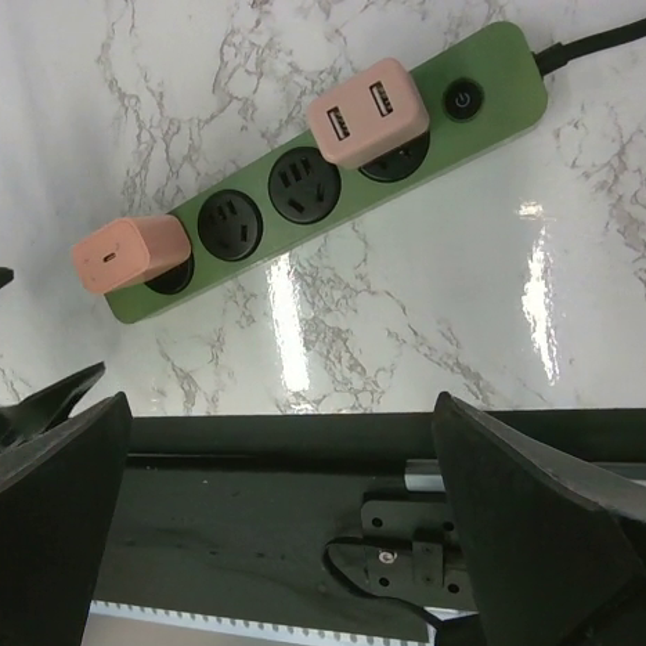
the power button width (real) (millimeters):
16
